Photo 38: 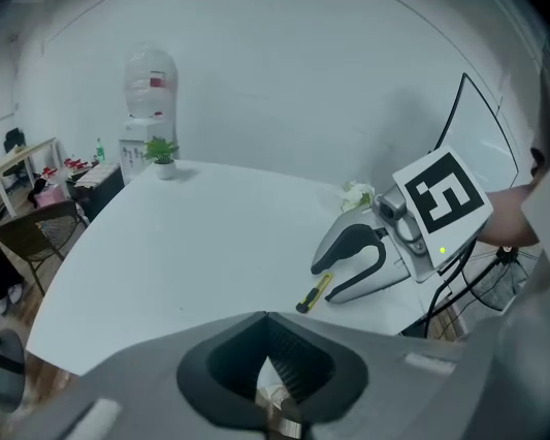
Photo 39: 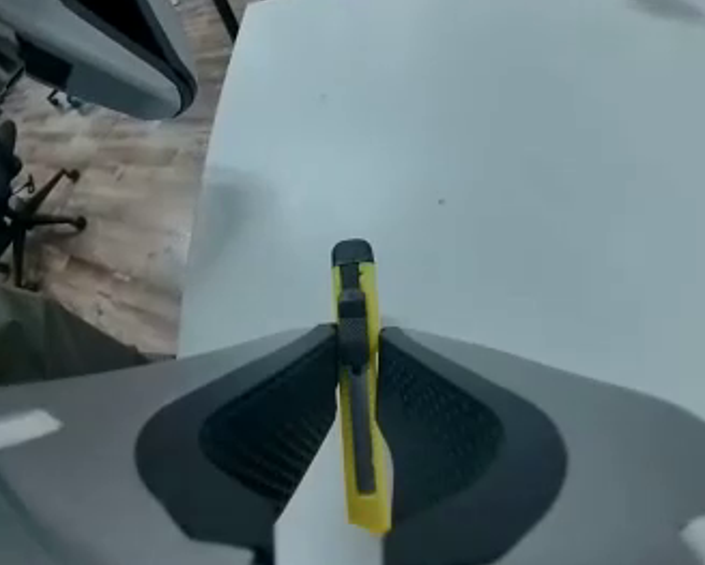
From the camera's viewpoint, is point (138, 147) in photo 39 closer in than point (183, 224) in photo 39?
No.
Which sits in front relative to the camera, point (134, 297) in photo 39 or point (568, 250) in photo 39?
It's point (568, 250) in photo 39.
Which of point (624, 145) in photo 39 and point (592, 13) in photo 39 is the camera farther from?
Point (592, 13) in photo 39 sits farther back.
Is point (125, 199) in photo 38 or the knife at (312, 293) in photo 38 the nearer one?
It looks like the knife at (312, 293) in photo 38 is nearer.
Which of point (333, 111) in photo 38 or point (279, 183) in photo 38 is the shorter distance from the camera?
Point (279, 183) in photo 38 is closer to the camera.
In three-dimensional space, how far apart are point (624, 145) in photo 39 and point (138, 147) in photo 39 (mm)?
1910 millimetres or so.
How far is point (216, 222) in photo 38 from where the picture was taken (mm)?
Point (216, 222) in photo 38 sits about 278 millimetres away.
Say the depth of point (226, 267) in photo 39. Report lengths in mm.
179 millimetres, roughly.
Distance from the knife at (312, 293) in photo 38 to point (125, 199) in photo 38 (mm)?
Looks like 406 millimetres.
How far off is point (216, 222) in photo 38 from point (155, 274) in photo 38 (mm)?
It's about 141 millimetres.
